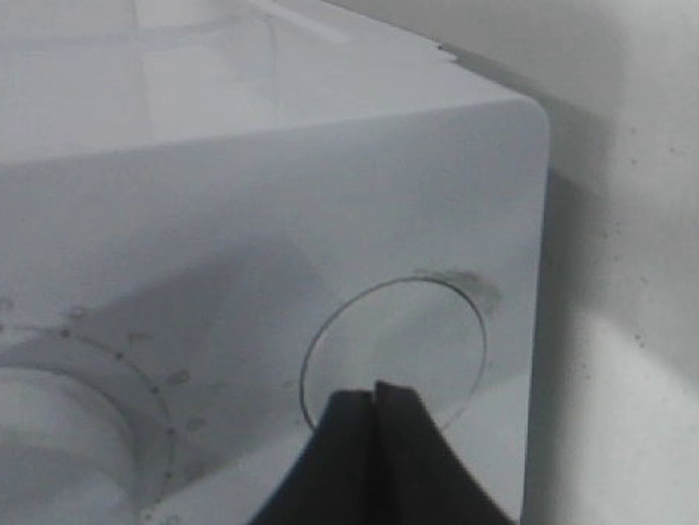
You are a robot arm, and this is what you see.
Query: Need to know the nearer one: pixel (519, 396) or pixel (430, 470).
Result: Pixel (430, 470).
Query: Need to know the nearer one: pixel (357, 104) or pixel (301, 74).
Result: Pixel (357, 104).
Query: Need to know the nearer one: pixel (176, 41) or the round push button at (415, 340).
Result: The round push button at (415, 340).
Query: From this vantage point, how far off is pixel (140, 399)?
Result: Approx. 4.8 in.
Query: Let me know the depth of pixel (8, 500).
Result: Approx. 4.1 in.
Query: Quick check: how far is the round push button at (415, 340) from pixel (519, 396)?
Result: Approx. 1.2 in.
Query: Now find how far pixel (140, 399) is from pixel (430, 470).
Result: Approx. 2.1 in.
